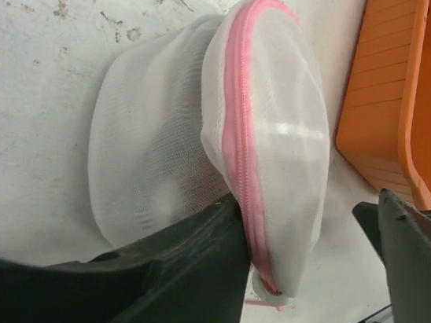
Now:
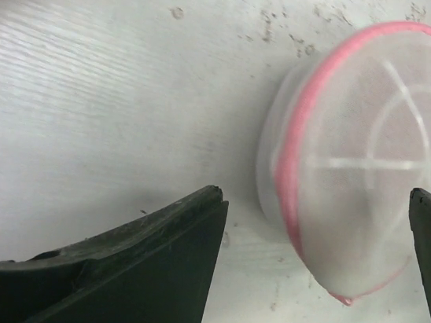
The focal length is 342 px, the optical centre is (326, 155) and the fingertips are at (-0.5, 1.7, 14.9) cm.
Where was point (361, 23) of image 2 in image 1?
[206, 9]
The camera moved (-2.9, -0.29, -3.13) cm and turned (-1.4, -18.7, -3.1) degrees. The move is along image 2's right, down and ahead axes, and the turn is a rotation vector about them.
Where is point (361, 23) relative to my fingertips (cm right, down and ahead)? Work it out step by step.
Same point in image 1: (206, 9)
Lens distortion: small
Corrected for the turn = (206, 9) rotated by (1.4, 18.7, 3.1) degrees = (329, 4)
Shift in x = 329 − 361 = -32 px
Pixels from centre = 329 − 326 = 3 px
Depth = (focal length × move right − pixels from centre × move ahead) / shift = (342 × (-2.9) − 3 × (-3.13)) / (-32) = (-991.8 − (-9.39)) / (-32) = -982.41 / (-32) = 30.7 cm
Right of the camera = (x − centre x) × depth / focal length = (361 − 326) × 30.7 / 342 = 3.1 cm
Down from the camera = (y − centre y) × depth / focal length = (23 − 155) × 30.7 / 342 = -11.8 cm
From the fingertips = (right, down, depth) − fingertips = (3.1, -11.8, 30.7) − (-0.5, 1.7, 14.9) = (3.6, -13.5, 15.8) cm
Would the fingertips close on that exact spot? no
